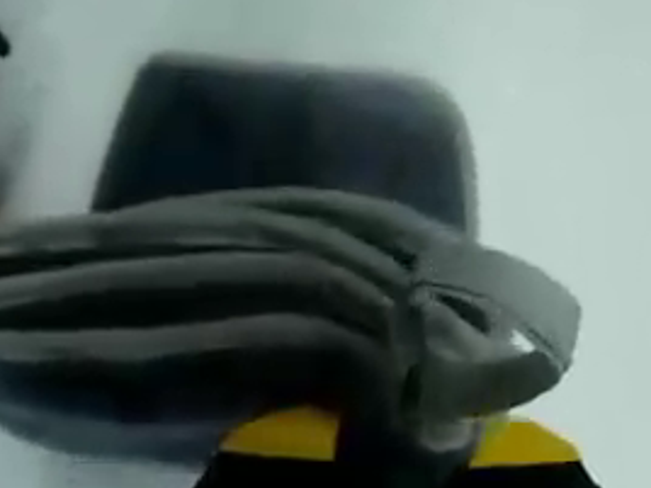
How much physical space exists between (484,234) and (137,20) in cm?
25.3

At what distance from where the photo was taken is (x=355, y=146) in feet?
0.840

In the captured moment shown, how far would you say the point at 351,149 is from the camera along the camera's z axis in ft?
0.836

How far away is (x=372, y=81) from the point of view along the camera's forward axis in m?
0.277

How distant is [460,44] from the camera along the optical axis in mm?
304

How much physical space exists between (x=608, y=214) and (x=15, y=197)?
0.343 meters

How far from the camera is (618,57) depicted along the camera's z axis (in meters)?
0.311

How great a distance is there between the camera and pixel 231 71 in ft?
0.902

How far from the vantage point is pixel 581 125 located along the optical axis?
0.950ft

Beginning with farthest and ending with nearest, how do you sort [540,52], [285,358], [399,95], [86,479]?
[540,52]
[399,95]
[86,479]
[285,358]

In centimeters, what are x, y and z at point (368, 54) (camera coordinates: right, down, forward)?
(2.5, -11.4, 29.7)

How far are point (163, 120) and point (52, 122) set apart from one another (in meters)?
0.078

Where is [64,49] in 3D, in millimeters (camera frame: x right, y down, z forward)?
(-175, -119, 289)

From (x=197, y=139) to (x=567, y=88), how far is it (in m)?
0.232

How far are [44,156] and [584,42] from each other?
1.194 ft

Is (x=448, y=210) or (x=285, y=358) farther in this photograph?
(x=448, y=210)

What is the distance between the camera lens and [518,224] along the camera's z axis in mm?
266

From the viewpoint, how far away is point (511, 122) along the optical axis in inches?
11.27

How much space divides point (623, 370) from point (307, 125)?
215mm

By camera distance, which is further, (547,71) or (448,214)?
(547,71)

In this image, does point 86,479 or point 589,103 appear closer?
point 86,479

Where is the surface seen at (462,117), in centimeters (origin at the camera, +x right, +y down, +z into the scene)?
(7.8, -7.1, 27.9)

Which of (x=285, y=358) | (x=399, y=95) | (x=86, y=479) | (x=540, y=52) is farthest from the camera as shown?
(x=540, y=52)
